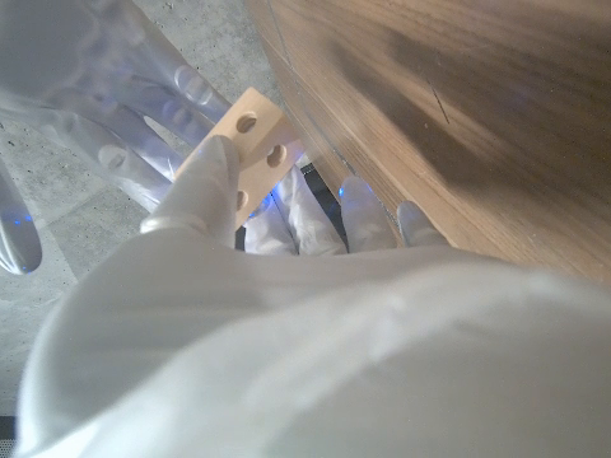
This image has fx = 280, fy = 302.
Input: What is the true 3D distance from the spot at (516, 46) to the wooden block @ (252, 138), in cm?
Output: 11.3
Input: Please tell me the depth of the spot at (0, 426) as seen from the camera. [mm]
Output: 1176
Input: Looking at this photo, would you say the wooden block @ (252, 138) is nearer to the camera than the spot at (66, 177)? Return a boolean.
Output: True
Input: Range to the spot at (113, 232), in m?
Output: 0.836
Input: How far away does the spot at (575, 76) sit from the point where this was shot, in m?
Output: 0.094
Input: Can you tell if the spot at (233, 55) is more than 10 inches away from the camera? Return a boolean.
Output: True
